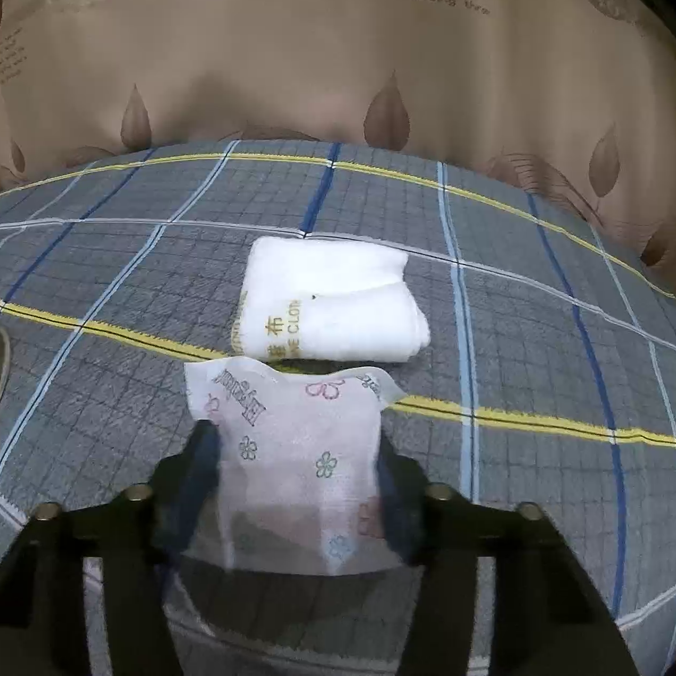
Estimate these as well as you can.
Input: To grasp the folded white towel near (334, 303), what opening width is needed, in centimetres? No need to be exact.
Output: approx. 8 cm
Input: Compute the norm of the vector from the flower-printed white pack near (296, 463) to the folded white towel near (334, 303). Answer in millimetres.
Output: approx. 66 mm
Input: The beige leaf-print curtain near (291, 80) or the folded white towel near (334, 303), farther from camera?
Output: the beige leaf-print curtain
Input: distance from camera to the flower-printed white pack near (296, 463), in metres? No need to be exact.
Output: approx. 0.11 m
